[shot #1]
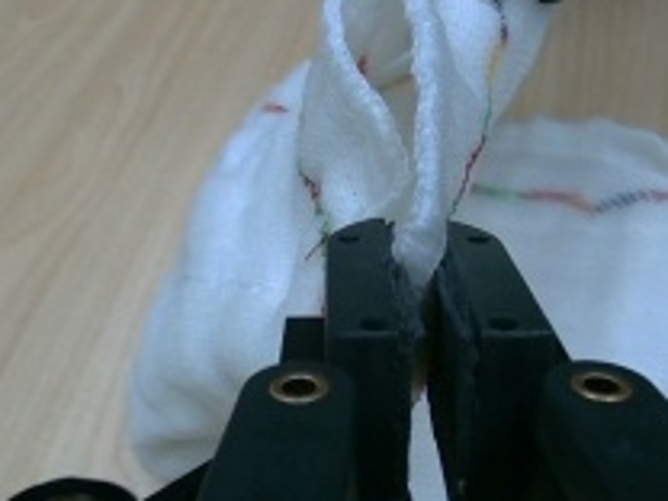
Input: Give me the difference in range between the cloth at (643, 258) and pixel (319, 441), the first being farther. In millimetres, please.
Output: 130 millimetres
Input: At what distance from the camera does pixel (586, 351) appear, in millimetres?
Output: 181 millimetres
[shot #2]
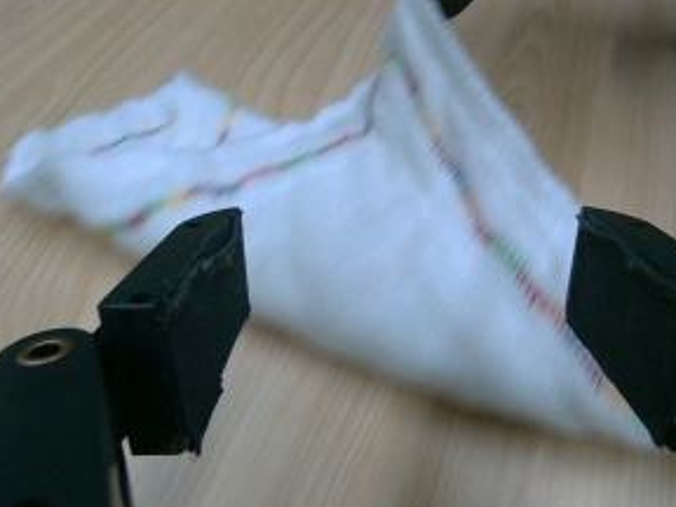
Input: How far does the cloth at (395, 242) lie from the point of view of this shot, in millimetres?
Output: 172 millimetres
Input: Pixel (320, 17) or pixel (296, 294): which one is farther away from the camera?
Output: pixel (320, 17)
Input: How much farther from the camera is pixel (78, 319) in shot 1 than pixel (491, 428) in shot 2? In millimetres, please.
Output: 49 millimetres
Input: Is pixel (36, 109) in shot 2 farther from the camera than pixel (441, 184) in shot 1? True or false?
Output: true
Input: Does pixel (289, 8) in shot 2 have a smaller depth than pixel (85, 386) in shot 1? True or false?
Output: false
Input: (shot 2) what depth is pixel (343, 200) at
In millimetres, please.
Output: 181 millimetres
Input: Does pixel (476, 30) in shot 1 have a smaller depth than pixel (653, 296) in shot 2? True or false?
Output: false
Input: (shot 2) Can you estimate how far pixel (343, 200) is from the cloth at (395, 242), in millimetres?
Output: 25 millimetres
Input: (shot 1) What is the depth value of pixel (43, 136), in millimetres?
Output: 262 millimetres
